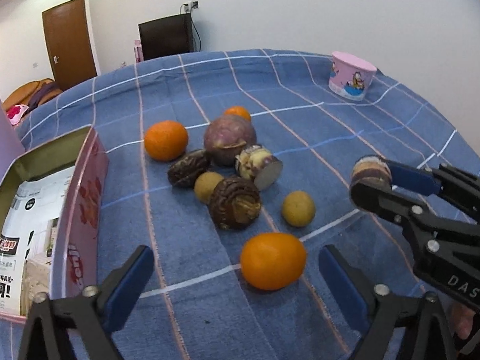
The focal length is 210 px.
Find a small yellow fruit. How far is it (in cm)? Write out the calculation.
Pixel: (298, 210)
Edges: (298, 190), (298, 227)
Apparent size = 227 − 190 = 37 px
Physical size ≈ 2.6 cm
Depth = focal length × physical size / apparent size = 210 × 2.6 / 37 = 14.8 cm
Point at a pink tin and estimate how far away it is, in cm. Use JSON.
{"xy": [351, 78], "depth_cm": 31.4}
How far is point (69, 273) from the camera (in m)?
0.09
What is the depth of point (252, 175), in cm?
15.9
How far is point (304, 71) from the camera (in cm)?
37.9
